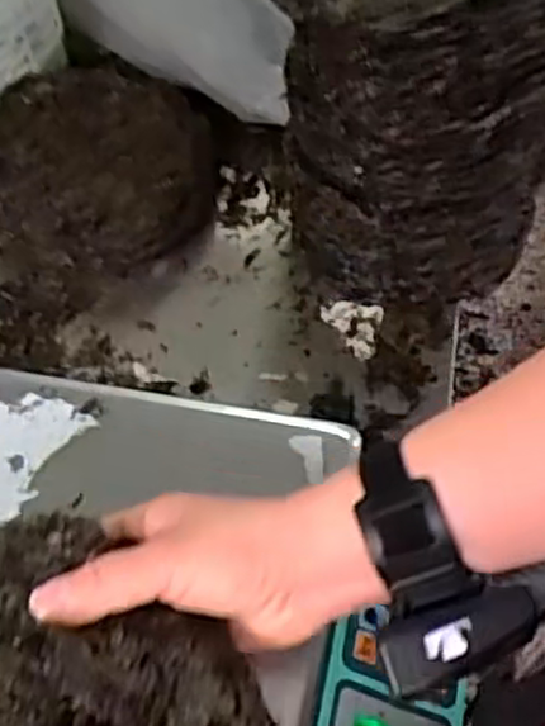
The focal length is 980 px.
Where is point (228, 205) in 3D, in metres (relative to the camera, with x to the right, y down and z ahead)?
(-0.039, -0.142, 0.904)

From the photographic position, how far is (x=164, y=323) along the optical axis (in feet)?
2.746

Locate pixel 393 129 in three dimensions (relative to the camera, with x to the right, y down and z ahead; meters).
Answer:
(0.084, -0.161, 0.688)

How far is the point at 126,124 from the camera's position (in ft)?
2.868

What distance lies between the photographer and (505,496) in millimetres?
396

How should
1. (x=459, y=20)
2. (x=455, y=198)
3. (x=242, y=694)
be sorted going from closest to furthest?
(x=242, y=694) → (x=459, y=20) → (x=455, y=198)

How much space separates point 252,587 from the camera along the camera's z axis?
0.422 m

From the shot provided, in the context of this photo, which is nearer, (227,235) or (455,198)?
(455,198)

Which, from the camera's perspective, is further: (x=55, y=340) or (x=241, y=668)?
(x=55, y=340)

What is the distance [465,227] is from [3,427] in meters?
0.388

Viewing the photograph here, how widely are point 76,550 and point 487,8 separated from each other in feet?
1.361

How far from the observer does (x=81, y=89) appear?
2.939ft

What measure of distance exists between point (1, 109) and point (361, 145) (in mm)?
369

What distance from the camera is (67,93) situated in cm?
89.8

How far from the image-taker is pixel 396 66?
646 millimetres

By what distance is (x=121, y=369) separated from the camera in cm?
81.4

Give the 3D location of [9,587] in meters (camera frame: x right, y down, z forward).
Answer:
(-0.115, 0.098, 0.430)

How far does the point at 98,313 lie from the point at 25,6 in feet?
0.916

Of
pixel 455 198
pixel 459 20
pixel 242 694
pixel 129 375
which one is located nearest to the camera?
pixel 242 694

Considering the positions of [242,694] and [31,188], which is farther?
[31,188]

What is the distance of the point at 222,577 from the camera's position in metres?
0.420

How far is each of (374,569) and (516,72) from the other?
38.2 cm

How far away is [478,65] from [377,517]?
35.5 centimetres
